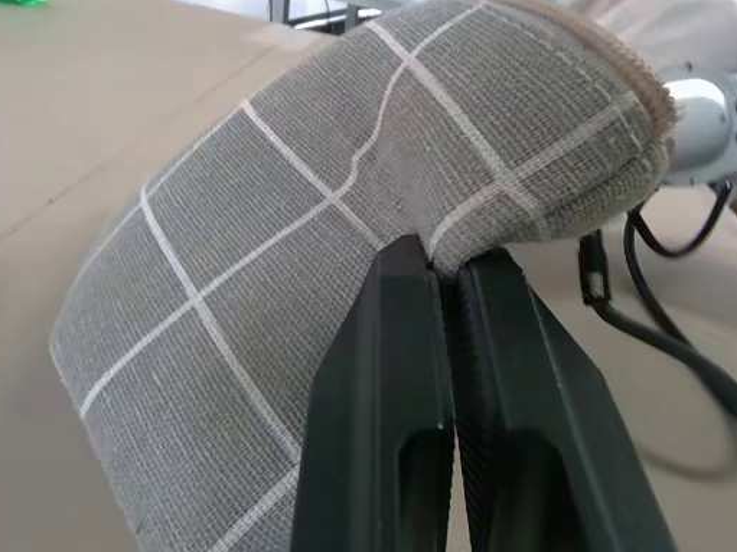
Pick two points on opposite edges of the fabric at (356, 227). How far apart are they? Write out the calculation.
Actual size: about 12.0 cm
Opposite edges: (107, 473), (573, 16)
Size in the image = sqrt((573 - 107)^2 + (473 - 16)^2) = 653 px
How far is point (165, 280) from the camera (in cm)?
12.4
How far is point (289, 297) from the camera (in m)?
0.108
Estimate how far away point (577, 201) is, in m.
0.086
